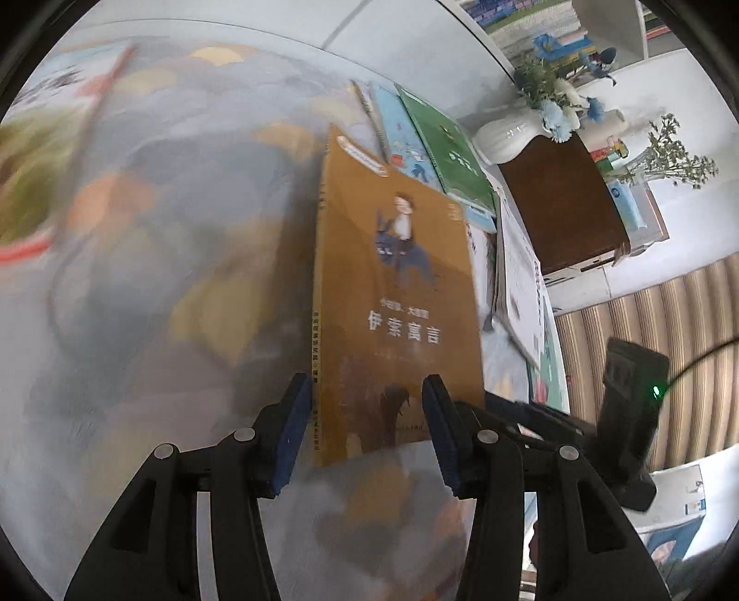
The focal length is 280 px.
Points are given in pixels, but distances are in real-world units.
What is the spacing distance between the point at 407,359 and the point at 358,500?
0.092 m

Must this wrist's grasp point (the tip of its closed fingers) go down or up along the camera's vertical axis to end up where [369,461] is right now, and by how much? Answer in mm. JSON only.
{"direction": "down", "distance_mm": 59}

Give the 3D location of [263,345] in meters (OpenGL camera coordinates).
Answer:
(-0.053, -0.019, -0.137)

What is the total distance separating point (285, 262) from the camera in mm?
158

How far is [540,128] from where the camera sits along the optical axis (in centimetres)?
39.2

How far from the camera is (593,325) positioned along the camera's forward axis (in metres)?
1.338

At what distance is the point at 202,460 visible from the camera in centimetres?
6.8

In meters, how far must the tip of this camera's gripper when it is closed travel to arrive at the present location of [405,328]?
0.048

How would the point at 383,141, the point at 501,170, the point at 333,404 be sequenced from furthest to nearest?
the point at 501,170 > the point at 383,141 > the point at 333,404

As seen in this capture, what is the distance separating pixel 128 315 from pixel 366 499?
0.165 metres

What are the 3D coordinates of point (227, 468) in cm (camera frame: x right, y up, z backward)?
(-3.9, -4.5, -6.3)

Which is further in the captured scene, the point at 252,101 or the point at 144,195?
the point at 252,101

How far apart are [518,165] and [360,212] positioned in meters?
0.589

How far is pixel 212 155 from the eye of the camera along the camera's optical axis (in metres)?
0.141

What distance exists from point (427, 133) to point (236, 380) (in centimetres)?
33.4

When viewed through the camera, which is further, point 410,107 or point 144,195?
point 410,107

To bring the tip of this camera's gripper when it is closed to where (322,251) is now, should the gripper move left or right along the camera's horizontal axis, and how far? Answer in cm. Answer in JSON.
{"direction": "left", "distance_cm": 2.3}

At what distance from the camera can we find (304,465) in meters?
0.131

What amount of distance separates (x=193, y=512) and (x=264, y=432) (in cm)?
3.7

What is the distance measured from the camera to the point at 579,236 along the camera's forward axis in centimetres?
48.1

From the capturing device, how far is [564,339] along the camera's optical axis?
57.97 inches

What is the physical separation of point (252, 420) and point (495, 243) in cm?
33.4

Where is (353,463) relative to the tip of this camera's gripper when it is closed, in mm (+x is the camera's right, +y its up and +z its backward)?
(-8, -56, -18)

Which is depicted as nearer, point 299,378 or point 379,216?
point 299,378

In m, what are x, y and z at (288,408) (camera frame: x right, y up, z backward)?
(-0.028, -0.036, -0.094)

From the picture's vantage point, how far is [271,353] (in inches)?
5.46

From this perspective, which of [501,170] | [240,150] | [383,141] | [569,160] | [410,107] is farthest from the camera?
[501,170]
